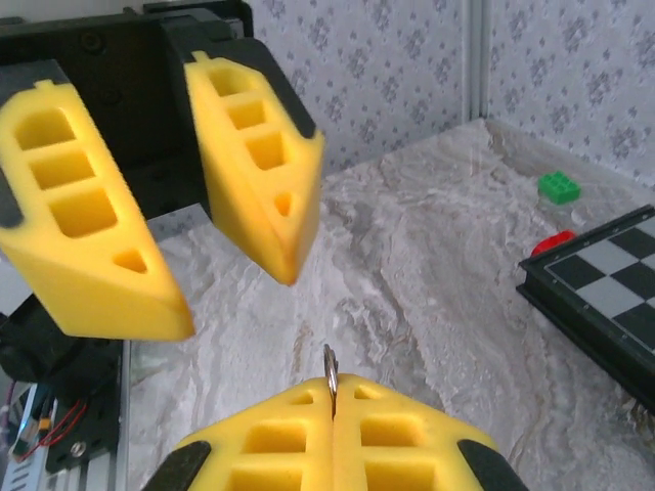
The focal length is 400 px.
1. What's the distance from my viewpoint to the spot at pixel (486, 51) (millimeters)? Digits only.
753
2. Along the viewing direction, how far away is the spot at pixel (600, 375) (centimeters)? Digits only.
36
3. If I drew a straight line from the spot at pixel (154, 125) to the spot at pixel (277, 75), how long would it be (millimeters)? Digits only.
48
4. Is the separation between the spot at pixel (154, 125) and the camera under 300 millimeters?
Yes.
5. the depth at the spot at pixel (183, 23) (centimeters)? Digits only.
11
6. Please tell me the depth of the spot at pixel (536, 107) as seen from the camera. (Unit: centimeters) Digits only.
70
